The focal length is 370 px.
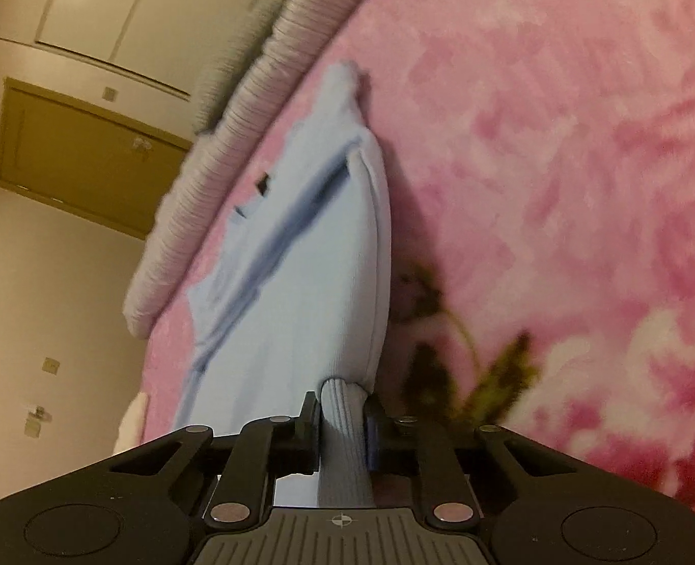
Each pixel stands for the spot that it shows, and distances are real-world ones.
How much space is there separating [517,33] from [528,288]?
190mm

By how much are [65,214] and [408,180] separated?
8.472ft

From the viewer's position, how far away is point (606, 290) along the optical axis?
0.12 meters

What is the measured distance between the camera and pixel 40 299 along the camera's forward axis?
1.59 m

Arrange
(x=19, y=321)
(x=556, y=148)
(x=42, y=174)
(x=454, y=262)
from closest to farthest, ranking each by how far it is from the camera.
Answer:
(x=556, y=148), (x=454, y=262), (x=19, y=321), (x=42, y=174)

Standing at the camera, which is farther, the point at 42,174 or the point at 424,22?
the point at 42,174

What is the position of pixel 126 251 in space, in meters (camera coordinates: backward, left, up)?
(-2.147, 1.451, 0.218)

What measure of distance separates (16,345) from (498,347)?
221.3cm

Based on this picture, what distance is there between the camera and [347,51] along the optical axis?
496 millimetres

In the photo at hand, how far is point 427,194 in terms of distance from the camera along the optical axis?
236mm

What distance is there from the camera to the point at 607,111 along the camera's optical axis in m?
0.13

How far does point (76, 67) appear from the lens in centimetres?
140.4

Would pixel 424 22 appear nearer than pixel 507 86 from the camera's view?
No

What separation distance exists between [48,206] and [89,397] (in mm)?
1355

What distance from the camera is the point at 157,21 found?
1.38 m

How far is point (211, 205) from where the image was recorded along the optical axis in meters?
0.87

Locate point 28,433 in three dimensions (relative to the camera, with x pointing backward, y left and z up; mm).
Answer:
(-1210, 1567, -731)

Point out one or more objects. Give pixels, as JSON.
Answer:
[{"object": "garment", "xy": [292, 290]}]
